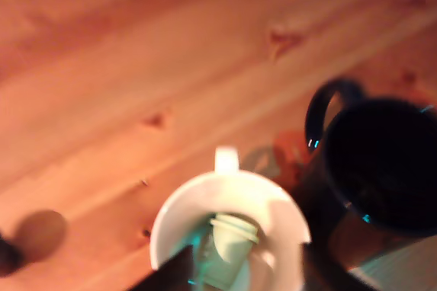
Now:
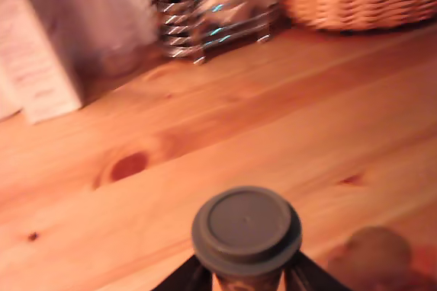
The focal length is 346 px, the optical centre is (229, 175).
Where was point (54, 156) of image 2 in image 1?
out of view
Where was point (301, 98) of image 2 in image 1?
[117, 25]
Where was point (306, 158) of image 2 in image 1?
[113, 96]
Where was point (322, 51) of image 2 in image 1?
out of view
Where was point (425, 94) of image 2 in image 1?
[234, 26]
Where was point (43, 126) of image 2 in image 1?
out of view
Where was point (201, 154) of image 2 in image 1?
[5, 92]
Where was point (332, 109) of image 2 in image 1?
[146, 40]
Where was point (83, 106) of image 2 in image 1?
out of view
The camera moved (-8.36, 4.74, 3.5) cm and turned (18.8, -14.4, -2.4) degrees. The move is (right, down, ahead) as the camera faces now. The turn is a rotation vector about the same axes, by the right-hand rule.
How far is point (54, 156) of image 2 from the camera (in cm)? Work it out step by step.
In image 1: out of view, so can't triangulate
Estimated depth: about 32.6 cm
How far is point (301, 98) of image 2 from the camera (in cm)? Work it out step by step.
In image 1: (117, 25)
Lens distortion: small
With the camera's turn undone = (117, 25) rotated by (-18.8, 14.4, 2.4) degrees = (217, 149)
Shift in x = 217 - 301 = -84 px
Pixels from centre = 217 - 229 = -12 px
Depth = (focal length * move right - pixels from centre * move ahead) / shift = (346 * (-8.36) - (-12) * 3.5) / (-84) = (-2892.56 - (-42)) / (-84) = -2850.56 / (-84) = 33.9 cm
